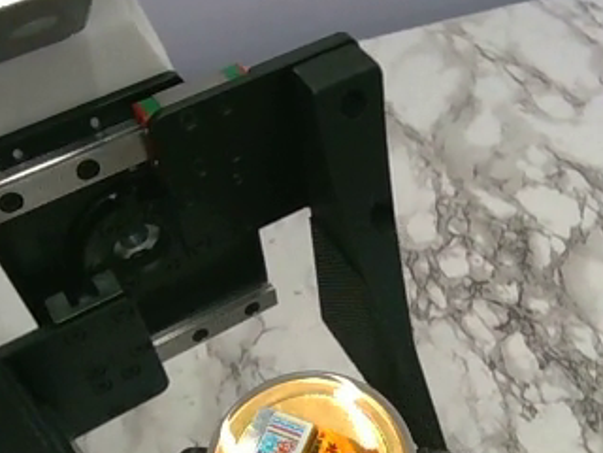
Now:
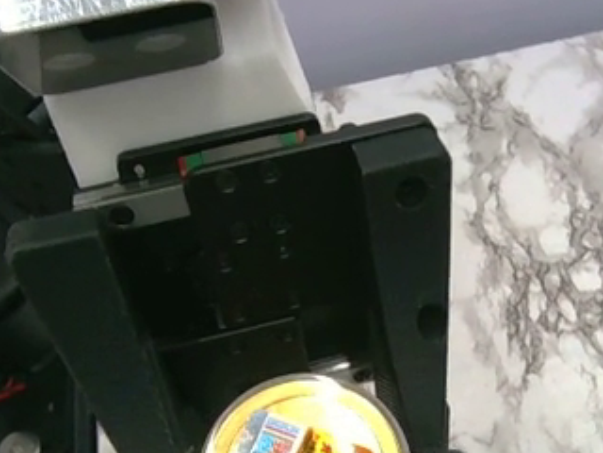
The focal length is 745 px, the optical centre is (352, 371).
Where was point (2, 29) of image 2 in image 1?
moved
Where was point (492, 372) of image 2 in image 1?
hidden
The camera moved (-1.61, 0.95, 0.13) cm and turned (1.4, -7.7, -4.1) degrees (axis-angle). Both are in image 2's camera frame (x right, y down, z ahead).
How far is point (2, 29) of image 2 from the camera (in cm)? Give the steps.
Same point in image 1: it moved, so can't triangulate
Depth ≈ 12.4 cm
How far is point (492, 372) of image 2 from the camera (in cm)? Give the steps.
Same point in image 1: hidden, so can't triangulate
Depth ≈ 49.6 cm
